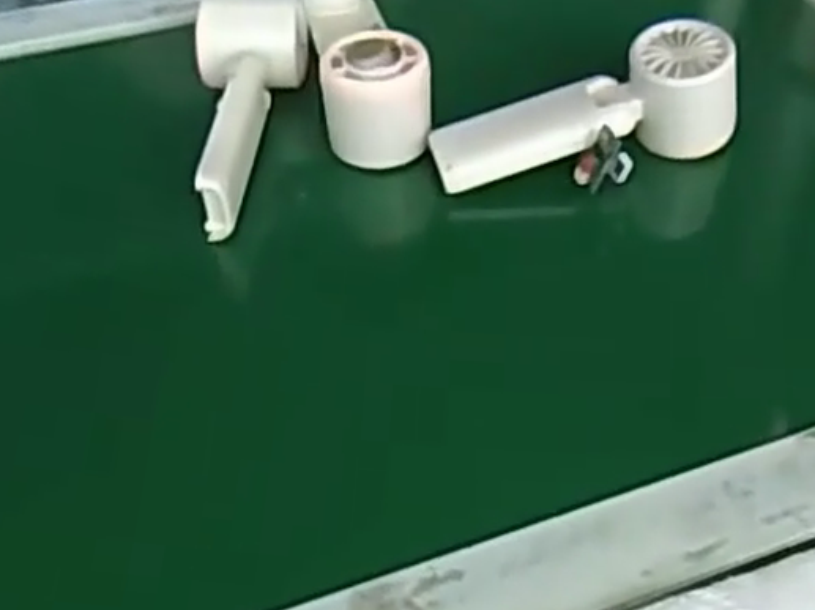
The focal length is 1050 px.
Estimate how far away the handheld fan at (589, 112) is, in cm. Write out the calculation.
Endpoints: (435, 165), (736, 74)
Real span ≈ 16.4 cm
Apparent span = √((736 − 435)² + (165 − 74)²) = 314 px
Depth = focal length × real span / apparent span = 1050 × 16.4 / 314 = 54.8 cm
